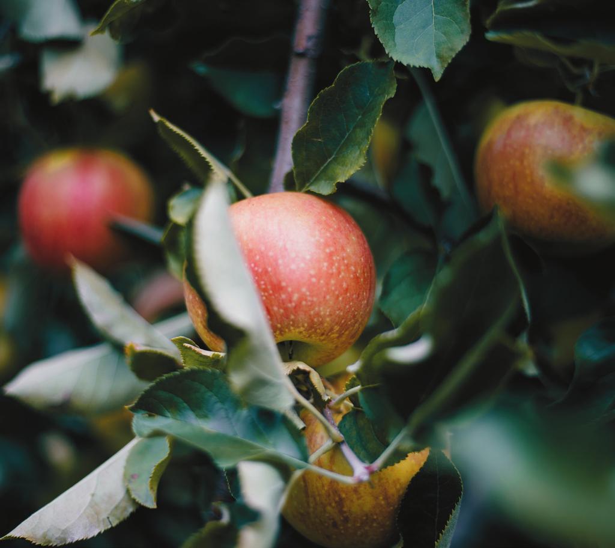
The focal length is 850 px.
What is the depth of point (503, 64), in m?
0.494
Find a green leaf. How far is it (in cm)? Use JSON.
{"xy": [238, 304], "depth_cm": 29.1}
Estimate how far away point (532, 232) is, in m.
0.422
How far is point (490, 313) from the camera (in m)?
0.284
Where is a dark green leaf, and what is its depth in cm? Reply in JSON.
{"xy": [216, 420], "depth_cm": 33.3}
